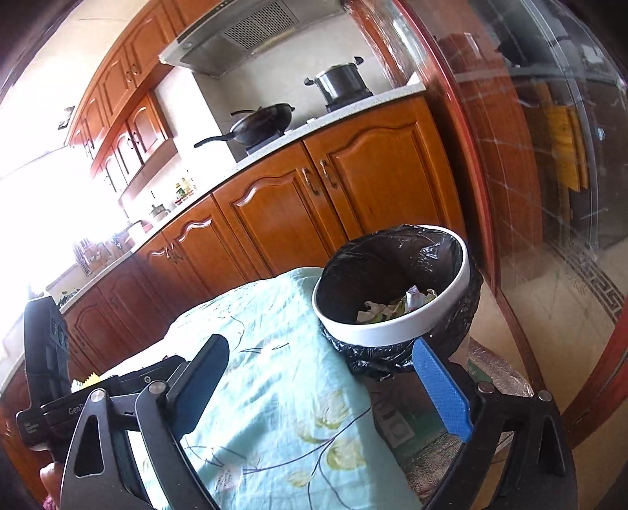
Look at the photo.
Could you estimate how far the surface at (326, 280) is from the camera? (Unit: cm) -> About 33.8 cm.
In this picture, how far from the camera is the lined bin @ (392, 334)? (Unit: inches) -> About 8.2 in.
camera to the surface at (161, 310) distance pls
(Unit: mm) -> About 1409 mm.
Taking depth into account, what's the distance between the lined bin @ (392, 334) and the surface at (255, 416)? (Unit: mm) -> About 156 mm.
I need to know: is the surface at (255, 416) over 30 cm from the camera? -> No.
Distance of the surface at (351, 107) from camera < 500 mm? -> No.
